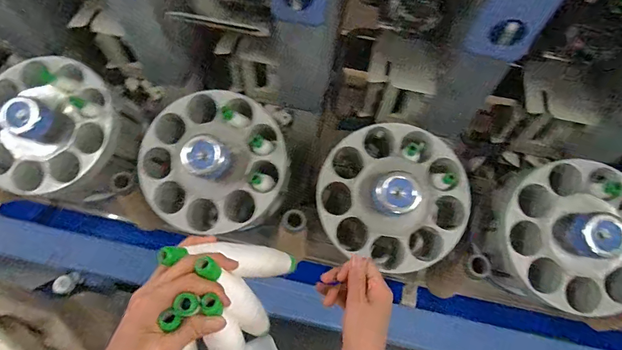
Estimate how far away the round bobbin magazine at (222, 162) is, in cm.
62.6
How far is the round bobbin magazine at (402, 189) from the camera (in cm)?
59.9
